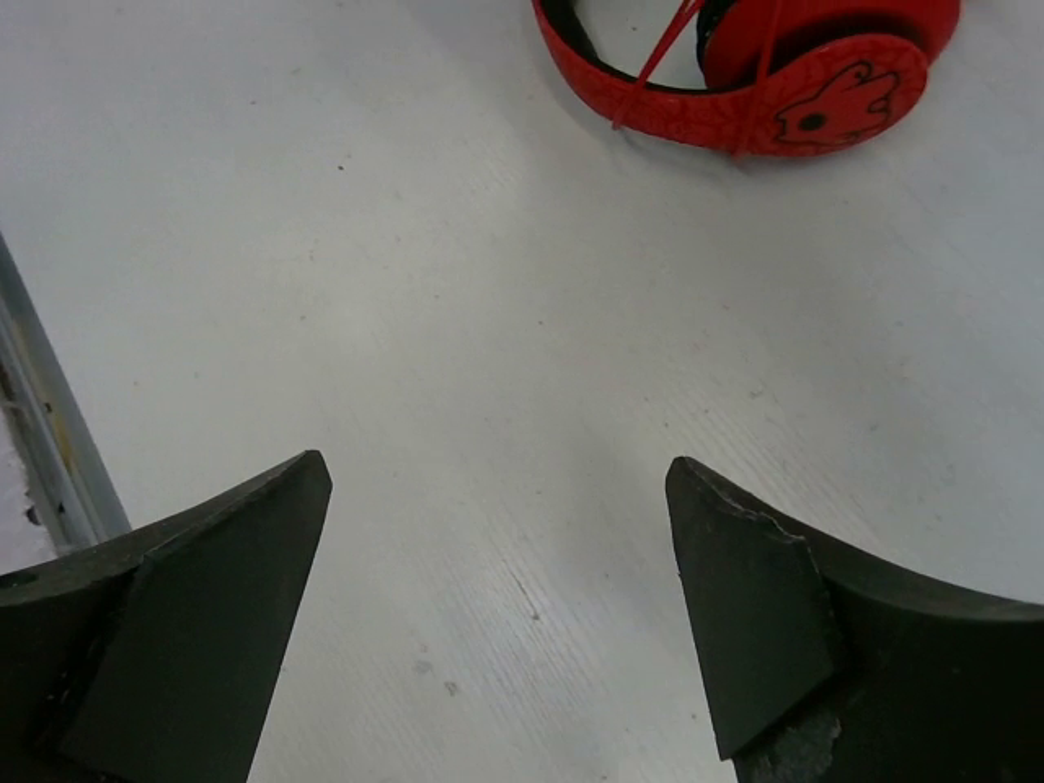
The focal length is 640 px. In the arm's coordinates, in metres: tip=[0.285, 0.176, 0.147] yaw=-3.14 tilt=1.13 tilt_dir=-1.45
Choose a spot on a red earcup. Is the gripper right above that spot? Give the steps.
Red earcup: pixel (832, 90)
Spot straight below the gripper: (577, 507)
Offset right in the picture ≈ 0.102 m
Offset up in the picture ≈ 0.144 m
Picture right, in the arm's axes = (cos(yaw), sin(yaw)) = (cos(-3.14), sin(-3.14)) = (-1.000, -0.002)
Picture up, in the arm's axes = (-sin(yaw), cos(yaw)) = (0.002, -1.000)
Move = offset right × picture right + offset up × picture up = 0.102 × (-1.000, -0.002) + 0.144 × (0.002, -1.000) = (-0.102, -0.144) m
Target = tip + move = (0.285, 0.176) + (-0.102, -0.144) = (0.183, 0.032) m
Distance to move = √((-0.102)² + (-0.144)²) = 0.176 m
Lined up (within 0.02 m)? 0.176 ≥ 0.02, so no
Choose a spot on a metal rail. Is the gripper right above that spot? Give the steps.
Metal rail: pixel (49, 441)
Spot straight below the gripper: (577, 507)
Offset right in the picture ≈ -0.296 m
Offset up in the picture ≈ 0.036 m
Picture right, in the arm's axes = (cos(yaw), sin(yaw)) = (cos(-3.14), sin(-3.14)) = (-1.000, -0.002)
Picture up, in the arm's axes = (-sin(yaw), cos(yaw)) = (0.002, -1.000)
Move = offset right × picture right + offset up × picture up = -0.296 × (-1.000, -0.002) + 0.036 × (0.002, -1.000) = (0.296, -0.035) m
Target = tip + move = (0.285, 0.176) + (0.296, -0.035) = (0.581, 0.141) m
Distance to move = √(0.296² + (-0.035)²) = 0.298 m
Lined up (within 0.02 m)? 0.298 ≥ 0.02, so no
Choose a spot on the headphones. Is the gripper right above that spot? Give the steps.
Headphones: pixel (767, 74)
Spot straight below the gripper: (577, 507)
Offset right in the picture ≈ 0.079 m
Offset up in the picture ≈ 0.147 m
Picture right, in the arm's axes = (cos(yaw), sin(yaw)) = (cos(-3.14), sin(-3.14)) = (-1.000, -0.002)
Picture up, in the arm's axes = (-sin(yaw), cos(yaw)) = (0.002, -1.000)
Move = offset right × picture right + offset up × picture up = 0.079 × (-1.000, -0.002) + 0.147 × (0.002, -1.000) = (-0.079, -0.147) m
Target = tip + move = (0.285, 0.176) + (-0.079, -0.147) = (0.206, 0.029) m
Distance to move = √((-0.079)² + (-0.147)²) = 0.167 m
Lined up (within 0.02 m)? 0.167 ≥ 0.02, so no
